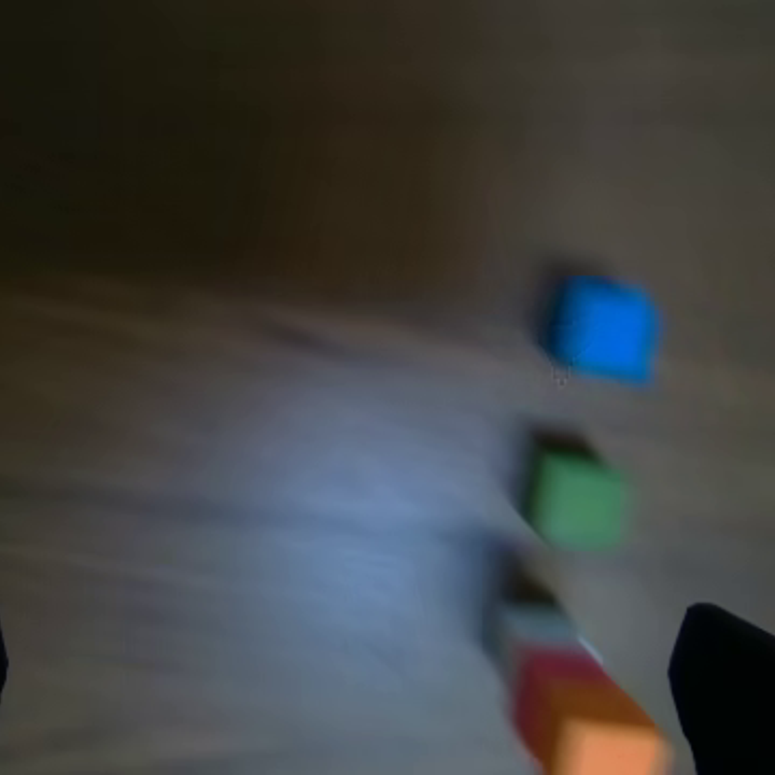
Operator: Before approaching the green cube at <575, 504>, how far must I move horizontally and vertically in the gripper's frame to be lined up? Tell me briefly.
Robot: You'd move 2.9 inches right and 2.4 inches down.
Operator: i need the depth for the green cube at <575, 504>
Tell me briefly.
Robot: Approximately 9.0 inches.
